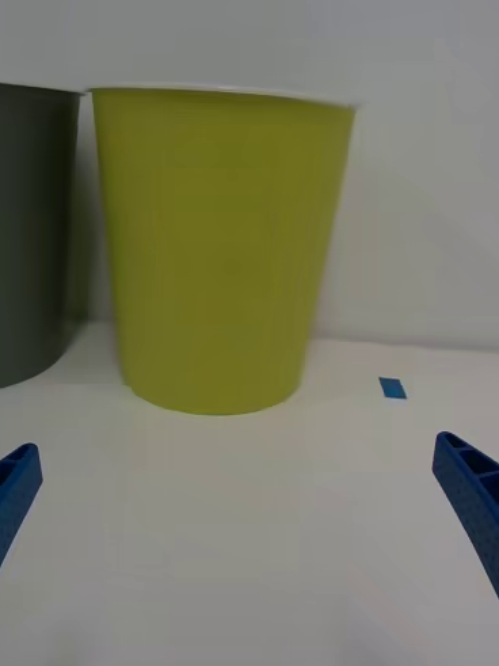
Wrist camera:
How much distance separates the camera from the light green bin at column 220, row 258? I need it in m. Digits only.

0.35

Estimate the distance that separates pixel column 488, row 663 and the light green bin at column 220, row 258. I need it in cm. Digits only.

26

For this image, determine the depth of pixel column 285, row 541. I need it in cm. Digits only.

29

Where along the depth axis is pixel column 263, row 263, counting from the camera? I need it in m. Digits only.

0.36

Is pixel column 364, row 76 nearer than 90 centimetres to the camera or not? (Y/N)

Y

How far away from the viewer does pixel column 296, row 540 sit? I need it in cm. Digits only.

29

